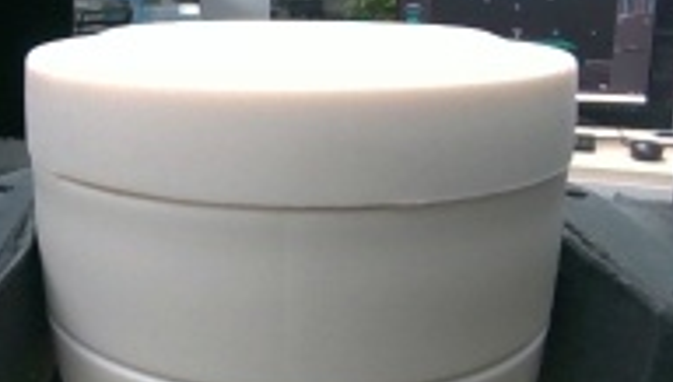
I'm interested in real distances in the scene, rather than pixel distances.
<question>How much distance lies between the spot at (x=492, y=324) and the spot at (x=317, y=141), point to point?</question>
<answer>~26 mm</answer>
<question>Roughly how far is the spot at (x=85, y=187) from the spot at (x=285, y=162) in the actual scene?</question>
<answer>~20 mm</answer>
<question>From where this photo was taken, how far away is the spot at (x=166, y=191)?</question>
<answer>~63 mm</answer>
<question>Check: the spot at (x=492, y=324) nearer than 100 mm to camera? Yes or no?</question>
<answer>Yes</answer>
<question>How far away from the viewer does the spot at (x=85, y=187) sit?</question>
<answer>~67 mm</answer>
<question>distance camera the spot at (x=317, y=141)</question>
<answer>~61 mm</answer>
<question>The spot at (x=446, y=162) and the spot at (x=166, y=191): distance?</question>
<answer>~23 mm</answer>
